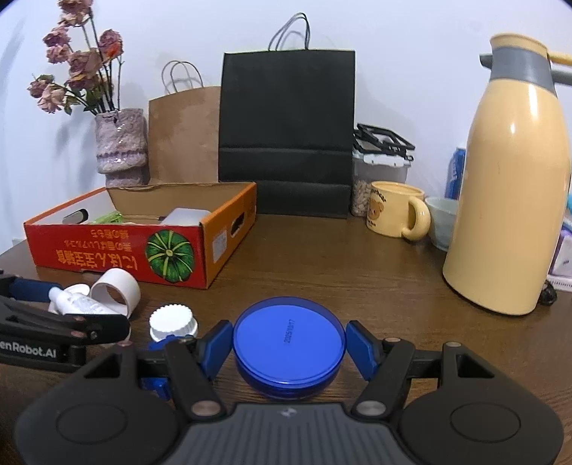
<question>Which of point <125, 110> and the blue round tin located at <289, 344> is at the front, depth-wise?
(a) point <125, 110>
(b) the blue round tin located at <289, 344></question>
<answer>b</answer>
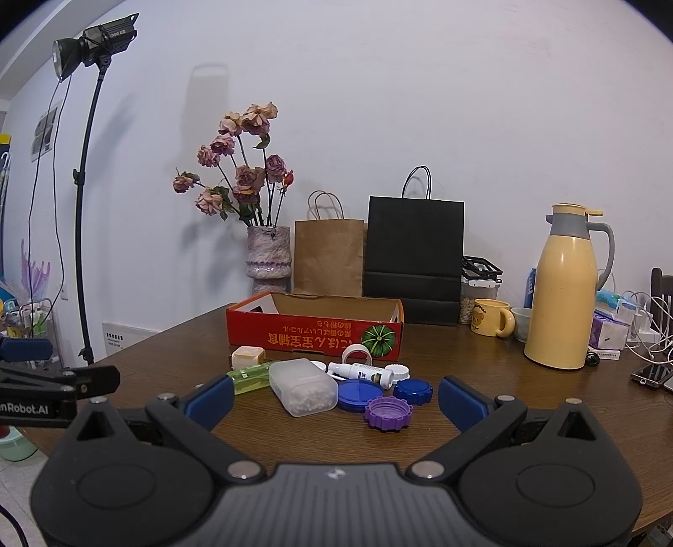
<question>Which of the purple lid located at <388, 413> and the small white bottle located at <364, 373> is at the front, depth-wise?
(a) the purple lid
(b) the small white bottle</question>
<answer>a</answer>
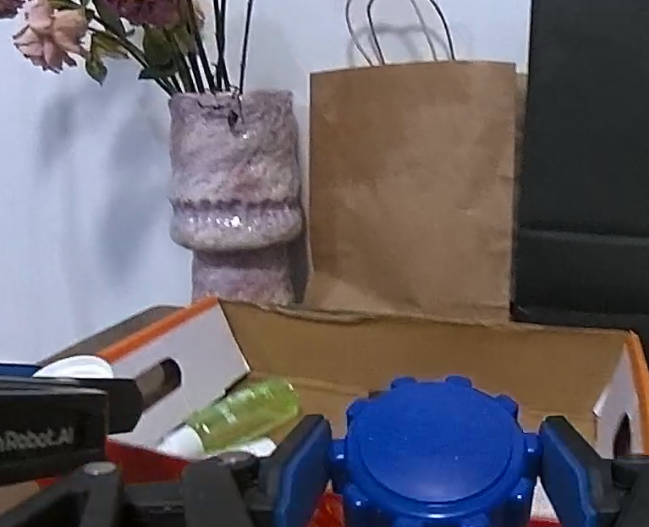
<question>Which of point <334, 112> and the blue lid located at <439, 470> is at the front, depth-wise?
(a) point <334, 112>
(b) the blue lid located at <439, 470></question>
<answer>b</answer>
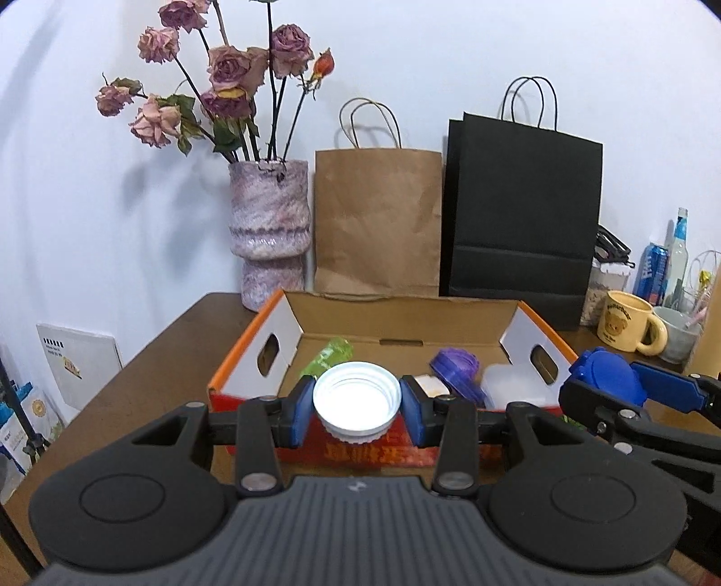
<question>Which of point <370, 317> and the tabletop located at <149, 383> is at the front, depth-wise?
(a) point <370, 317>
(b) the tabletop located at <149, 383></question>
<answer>b</answer>
